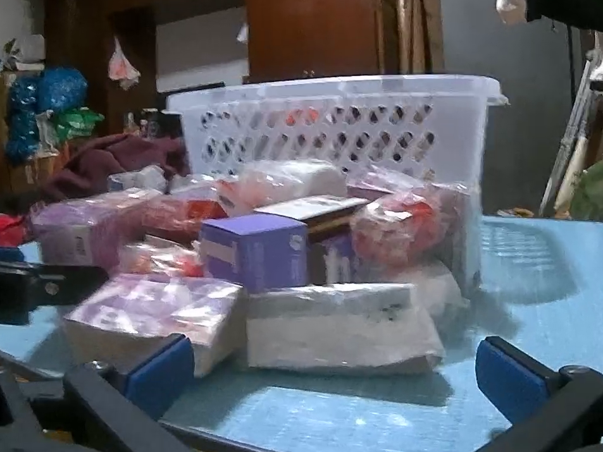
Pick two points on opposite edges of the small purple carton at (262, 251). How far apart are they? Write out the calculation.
True size ≈ 5.2 cm
Endpoints: (201, 260), (307, 246)
Apparent size = √((307 - 201)² + (260 - 246)²) = 107 px
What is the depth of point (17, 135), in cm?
286.1
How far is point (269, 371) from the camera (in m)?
0.190
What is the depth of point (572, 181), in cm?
170.7
